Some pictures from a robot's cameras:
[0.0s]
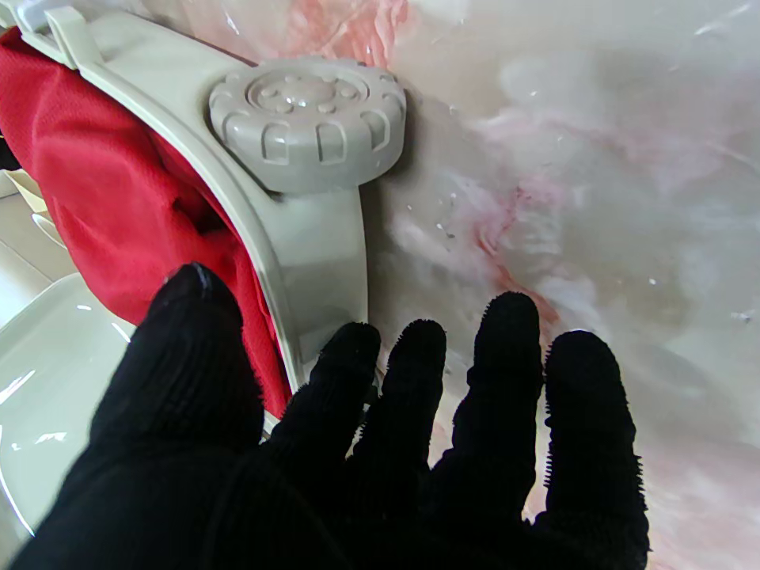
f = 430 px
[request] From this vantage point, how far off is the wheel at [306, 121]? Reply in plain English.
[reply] I'd estimate 11.6 centimetres.
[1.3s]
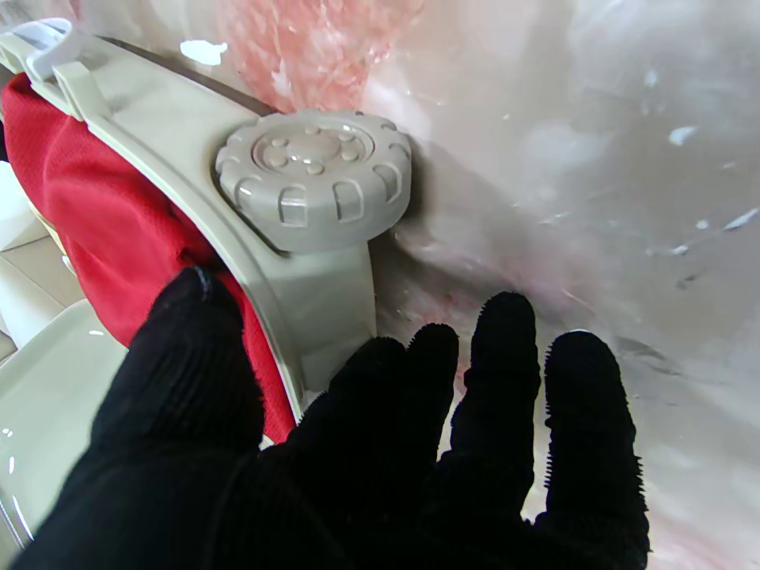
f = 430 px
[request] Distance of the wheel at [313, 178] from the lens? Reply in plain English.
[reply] 11.0 centimetres or so.
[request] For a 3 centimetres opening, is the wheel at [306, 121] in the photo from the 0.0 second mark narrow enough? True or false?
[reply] false
